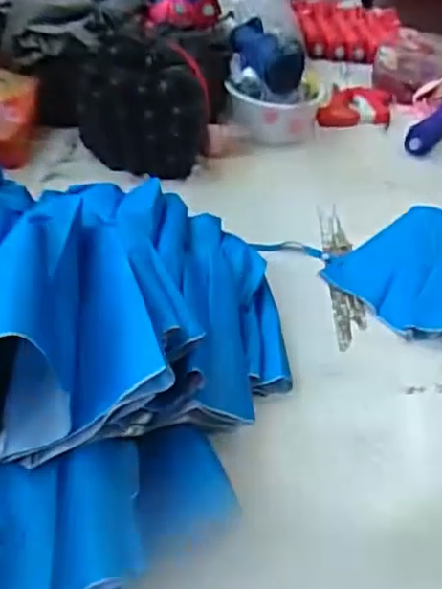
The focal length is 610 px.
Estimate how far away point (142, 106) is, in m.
0.917
